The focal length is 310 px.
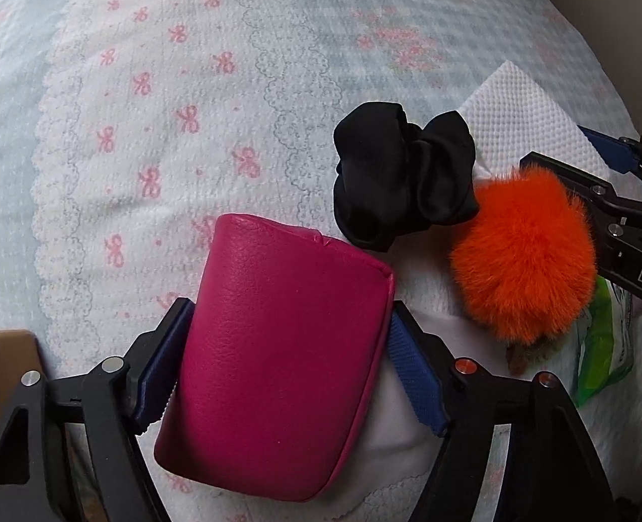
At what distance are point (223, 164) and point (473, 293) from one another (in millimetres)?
121

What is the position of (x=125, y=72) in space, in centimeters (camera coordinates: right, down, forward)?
(-11.0, -10.5, 12.6)

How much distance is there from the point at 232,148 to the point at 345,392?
114mm

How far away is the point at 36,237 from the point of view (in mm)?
113

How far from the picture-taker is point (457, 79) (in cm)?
15.4

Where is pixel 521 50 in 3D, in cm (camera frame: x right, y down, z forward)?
(17.3, -16.4, 17.1)

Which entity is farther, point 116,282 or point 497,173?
point 497,173

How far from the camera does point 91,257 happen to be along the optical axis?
0.390ft

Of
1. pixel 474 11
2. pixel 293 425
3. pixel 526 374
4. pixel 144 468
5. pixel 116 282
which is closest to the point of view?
pixel 144 468

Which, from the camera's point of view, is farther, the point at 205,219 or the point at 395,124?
the point at 205,219

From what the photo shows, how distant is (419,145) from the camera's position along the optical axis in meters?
0.103

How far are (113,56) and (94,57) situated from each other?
1.7 cm

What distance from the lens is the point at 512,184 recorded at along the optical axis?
3.94 inches

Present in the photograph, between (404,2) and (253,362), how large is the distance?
0.237m

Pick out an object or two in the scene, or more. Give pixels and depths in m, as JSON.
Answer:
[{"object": "bed", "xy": [189, 67], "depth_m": 0.132}, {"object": "magenta leather pouch", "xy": [275, 359], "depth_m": 0.088}, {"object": "black scrunchie", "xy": [400, 178], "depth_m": 0.098}, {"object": "orange fur pompom", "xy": [522, 258], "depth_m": 0.093}]

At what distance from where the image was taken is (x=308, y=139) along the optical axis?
5.45 inches

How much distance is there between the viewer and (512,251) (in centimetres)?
9.5

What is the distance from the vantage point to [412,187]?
0.101 metres
